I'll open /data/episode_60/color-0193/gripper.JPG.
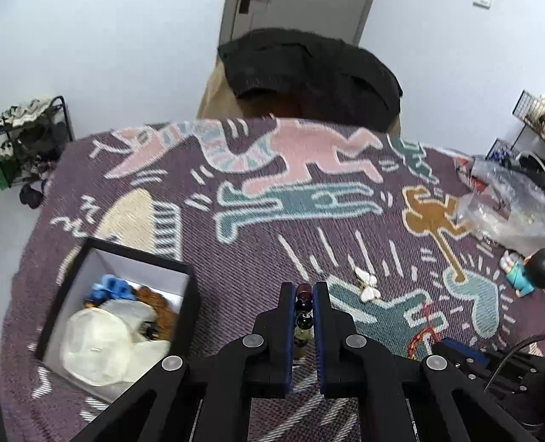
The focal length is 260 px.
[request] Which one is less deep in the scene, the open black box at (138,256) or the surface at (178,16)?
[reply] the open black box at (138,256)
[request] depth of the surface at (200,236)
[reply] 0.275 meters
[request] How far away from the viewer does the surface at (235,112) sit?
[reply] 0.548 meters
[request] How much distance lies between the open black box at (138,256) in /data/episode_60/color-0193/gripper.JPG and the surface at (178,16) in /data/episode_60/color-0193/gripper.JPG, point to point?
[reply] 1.511 meters
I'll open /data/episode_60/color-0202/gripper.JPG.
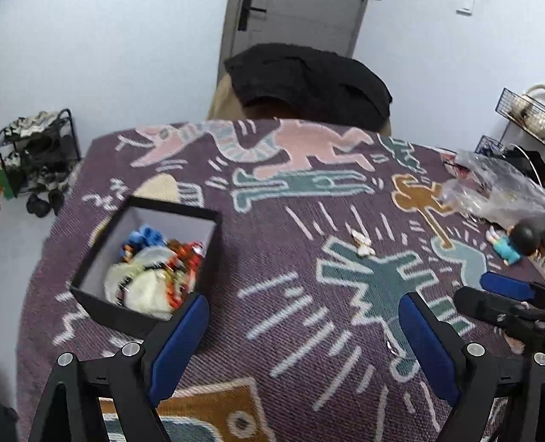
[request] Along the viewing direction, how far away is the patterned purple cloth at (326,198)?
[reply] 0.370 meters
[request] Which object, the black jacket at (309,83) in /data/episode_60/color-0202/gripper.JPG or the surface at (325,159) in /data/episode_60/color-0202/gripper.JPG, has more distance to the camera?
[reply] the black jacket at (309,83) in /data/episode_60/color-0202/gripper.JPG
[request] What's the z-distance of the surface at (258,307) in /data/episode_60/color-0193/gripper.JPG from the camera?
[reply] 0.229 meters
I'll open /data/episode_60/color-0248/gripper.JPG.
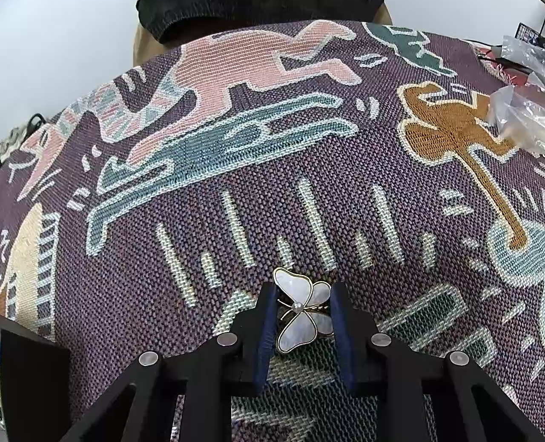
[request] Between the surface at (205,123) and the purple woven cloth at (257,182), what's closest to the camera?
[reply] the purple woven cloth at (257,182)
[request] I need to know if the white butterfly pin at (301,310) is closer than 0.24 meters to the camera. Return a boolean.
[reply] true
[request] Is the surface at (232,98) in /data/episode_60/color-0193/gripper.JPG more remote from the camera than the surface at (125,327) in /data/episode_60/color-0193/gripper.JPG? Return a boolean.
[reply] true
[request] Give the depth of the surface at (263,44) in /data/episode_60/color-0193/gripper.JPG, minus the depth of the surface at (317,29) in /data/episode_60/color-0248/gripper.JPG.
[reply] 0.278 meters
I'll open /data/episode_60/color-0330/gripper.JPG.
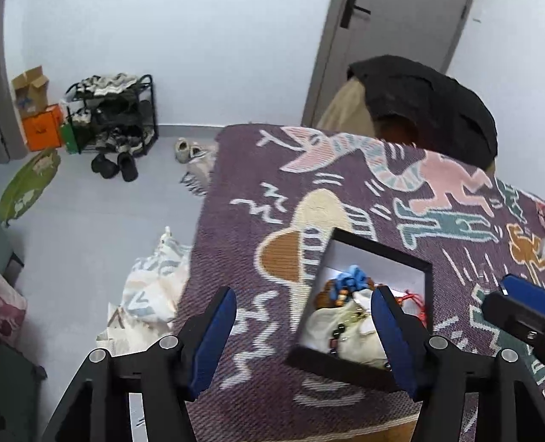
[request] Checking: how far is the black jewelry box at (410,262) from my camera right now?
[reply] 0.221 meters
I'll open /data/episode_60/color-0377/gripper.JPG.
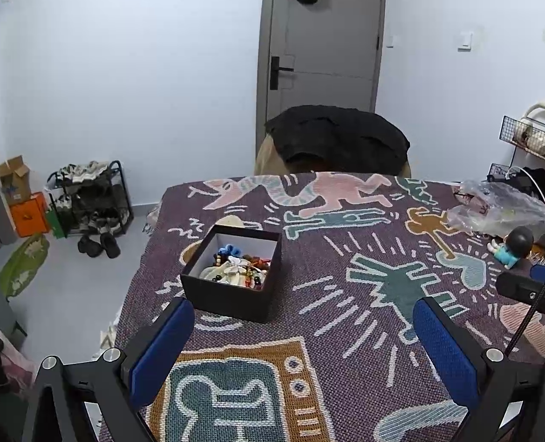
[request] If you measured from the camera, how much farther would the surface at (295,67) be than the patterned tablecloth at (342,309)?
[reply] 1.229 meters
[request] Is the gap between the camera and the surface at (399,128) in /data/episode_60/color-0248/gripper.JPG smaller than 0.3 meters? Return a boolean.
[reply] true
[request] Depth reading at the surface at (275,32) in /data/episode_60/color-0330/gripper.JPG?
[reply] 1.234 meters
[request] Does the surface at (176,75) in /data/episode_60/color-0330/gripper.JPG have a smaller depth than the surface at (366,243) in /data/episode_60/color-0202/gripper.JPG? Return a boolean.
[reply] false
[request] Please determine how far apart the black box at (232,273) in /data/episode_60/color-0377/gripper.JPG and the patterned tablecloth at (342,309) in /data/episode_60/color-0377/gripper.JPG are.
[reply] 0.153 meters
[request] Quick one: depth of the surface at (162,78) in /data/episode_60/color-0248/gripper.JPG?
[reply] 0.240 meters
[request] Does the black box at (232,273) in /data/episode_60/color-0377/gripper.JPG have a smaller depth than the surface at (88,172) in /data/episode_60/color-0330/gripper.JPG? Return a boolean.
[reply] true
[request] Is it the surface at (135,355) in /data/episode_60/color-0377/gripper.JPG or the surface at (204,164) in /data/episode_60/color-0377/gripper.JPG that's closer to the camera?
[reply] the surface at (135,355) in /data/episode_60/color-0377/gripper.JPG
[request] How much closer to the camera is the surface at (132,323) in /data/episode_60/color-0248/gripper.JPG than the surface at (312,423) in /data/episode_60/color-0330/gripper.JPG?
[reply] 0.032 meters
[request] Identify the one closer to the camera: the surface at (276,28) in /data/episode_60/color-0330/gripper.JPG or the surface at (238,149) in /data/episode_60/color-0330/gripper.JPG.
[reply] the surface at (238,149) in /data/episode_60/color-0330/gripper.JPG
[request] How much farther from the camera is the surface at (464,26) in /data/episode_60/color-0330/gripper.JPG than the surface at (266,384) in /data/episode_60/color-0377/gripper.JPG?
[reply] 0.753 meters
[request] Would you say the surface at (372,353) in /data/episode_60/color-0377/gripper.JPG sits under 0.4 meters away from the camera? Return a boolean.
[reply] true
